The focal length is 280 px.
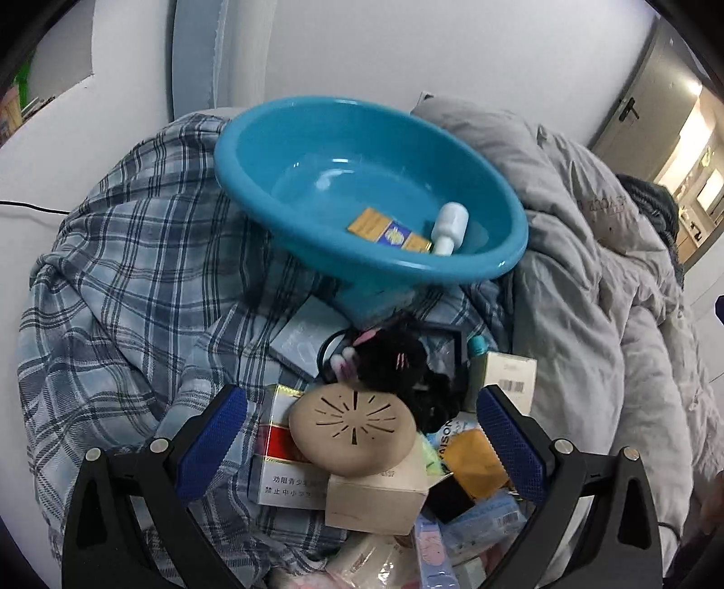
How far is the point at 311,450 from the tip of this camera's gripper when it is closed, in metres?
0.058

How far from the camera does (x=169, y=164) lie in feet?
0.885

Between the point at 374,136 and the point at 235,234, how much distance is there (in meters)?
0.262

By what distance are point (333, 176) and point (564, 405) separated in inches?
15.55

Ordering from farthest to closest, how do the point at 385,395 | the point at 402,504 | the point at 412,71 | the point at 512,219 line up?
the point at 412,71
the point at 512,219
the point at 385,395
the point at 402,504

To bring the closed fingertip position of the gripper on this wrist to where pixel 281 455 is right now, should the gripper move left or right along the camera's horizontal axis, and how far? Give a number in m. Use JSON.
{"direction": "left", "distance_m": 0.053}

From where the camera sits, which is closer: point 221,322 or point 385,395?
point 385,395

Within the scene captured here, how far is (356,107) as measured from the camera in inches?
13.41

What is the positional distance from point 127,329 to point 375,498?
20.8 centimetres

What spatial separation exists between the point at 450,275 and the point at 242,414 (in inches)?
5.81

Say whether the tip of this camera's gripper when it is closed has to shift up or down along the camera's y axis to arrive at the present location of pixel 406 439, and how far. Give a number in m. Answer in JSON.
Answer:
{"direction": "down", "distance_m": 0.045}

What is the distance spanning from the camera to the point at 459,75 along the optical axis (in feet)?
3.112

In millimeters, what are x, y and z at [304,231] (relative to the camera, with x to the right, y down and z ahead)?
(-34, -45, 162)

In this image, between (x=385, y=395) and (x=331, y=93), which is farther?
(x=331, y=93)

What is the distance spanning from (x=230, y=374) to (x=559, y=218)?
0.427m

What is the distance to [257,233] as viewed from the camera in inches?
11.31

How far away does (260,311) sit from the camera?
0.794 ft

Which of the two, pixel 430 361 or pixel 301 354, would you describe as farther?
pixel 430 361

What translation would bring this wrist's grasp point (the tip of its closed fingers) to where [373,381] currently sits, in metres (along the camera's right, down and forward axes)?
(0.009, 0.017, 0.054)

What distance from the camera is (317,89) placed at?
1.004 meters

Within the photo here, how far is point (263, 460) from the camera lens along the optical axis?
6.04 inches

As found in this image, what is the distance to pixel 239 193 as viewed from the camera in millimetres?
168

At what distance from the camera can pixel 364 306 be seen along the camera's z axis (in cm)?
25.5

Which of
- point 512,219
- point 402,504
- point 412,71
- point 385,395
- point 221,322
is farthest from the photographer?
point 412,71

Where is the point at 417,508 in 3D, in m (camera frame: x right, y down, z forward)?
(0.034, 0.123, 0.135)

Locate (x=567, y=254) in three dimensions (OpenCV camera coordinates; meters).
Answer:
(0.237, -0.059, 0.253)

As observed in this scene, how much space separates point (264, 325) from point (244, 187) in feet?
0.395
